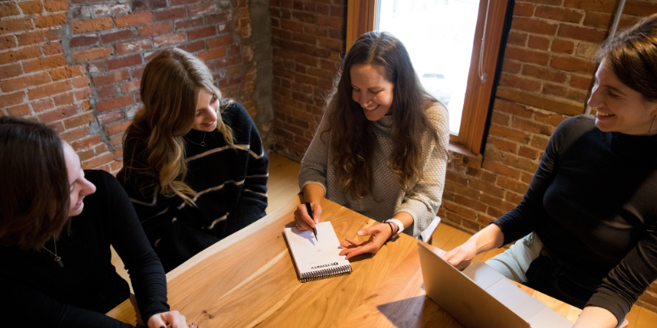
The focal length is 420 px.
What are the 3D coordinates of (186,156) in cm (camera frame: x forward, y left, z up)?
(168, 57, 3)

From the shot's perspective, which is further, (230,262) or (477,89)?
(477,89)

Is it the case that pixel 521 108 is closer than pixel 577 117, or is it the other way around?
pixel 577 117

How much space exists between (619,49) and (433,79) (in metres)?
1.59

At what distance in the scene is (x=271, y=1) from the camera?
3.15m

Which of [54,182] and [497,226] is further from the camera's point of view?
[497,226]

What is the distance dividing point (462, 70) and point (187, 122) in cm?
173

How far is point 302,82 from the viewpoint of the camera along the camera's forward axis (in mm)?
3251

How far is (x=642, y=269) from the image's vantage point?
1.19 meters

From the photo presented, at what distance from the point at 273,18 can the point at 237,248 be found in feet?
7.55

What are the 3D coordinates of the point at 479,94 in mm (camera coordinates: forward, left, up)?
(2389, -860, 394)

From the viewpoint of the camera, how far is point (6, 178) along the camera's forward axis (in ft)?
3.08

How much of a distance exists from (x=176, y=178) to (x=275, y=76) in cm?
193

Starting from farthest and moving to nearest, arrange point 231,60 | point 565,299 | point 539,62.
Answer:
point 231,60 > point 539,62 > point 565,299

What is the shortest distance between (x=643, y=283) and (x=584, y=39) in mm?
1227

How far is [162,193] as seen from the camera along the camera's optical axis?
1.62m

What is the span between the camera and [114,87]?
8.12ft

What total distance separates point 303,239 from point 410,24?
1.87 metres

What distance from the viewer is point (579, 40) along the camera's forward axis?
1968mm

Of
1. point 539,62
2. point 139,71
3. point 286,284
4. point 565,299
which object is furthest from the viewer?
point 139,71

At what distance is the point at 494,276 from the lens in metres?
1.23

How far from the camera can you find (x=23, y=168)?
95cm

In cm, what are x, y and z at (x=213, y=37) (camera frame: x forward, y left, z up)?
(291, 79, 87)
